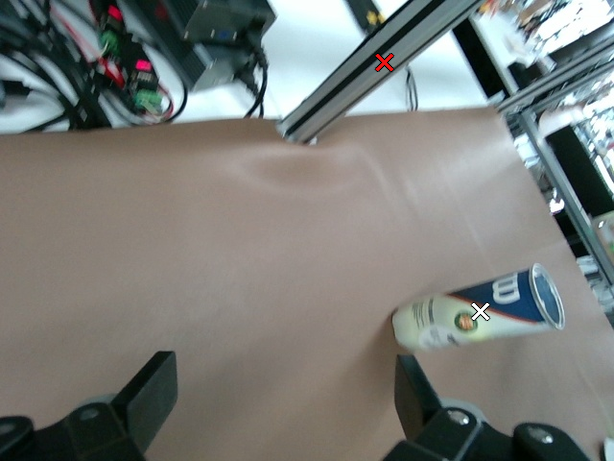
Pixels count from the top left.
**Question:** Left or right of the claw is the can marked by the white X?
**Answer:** right

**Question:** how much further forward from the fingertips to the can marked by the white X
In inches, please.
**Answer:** 11.4 in

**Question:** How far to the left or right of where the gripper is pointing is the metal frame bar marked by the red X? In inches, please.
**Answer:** right: 3.7 in

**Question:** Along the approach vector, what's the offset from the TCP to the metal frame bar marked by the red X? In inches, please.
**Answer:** 11.0 in

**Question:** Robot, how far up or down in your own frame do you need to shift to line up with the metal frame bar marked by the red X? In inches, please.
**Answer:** up: 9.2 in

